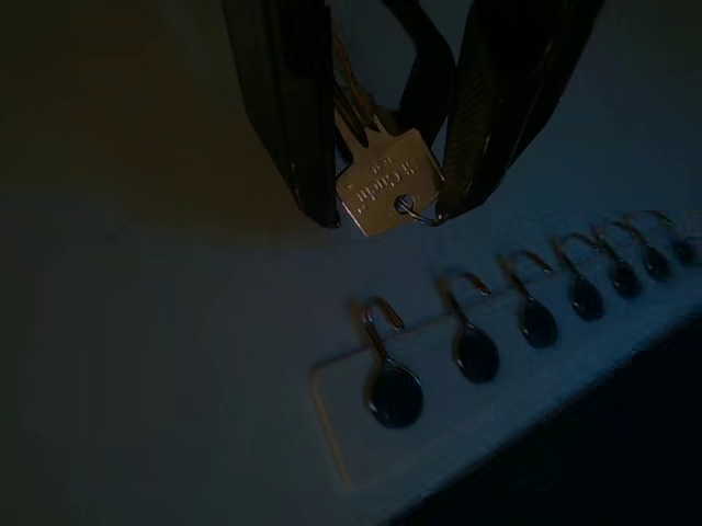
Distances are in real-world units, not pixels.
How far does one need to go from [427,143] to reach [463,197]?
0.019 meters

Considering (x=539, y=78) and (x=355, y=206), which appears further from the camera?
(x=355, y=206)

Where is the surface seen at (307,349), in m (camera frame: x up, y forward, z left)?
(-0.023, 0.126, 0.013)

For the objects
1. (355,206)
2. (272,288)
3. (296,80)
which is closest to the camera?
(296,80)

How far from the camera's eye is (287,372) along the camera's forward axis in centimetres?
12.2

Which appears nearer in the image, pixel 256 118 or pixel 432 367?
pixel 256 118

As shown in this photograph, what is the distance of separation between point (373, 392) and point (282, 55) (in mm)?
98

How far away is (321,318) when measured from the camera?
5.15 inches

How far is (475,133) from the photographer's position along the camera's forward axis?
0.274 ft

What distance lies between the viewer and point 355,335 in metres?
0.135

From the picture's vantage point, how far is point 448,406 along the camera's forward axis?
0.481 ft

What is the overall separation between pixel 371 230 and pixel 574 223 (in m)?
0.152

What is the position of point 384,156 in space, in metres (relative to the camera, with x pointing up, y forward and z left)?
(0.026, 0.101, -0.008)

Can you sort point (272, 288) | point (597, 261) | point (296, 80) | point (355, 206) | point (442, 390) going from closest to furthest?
point (296, 80)
point (355, 206)
point (272, 288)
point (442, 390)
point (597, 261)

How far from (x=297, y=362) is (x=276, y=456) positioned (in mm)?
25

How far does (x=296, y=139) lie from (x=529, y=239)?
149mm

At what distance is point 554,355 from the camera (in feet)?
0.599

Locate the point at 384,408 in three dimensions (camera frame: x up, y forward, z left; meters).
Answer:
(-0.042, 0.133, -0.010)

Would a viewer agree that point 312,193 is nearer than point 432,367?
Yes

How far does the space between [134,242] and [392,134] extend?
7.0 cm

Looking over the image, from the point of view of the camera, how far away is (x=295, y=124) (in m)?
0.075

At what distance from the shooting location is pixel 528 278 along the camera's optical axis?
18.8 centimetres

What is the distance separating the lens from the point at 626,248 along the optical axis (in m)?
0.232
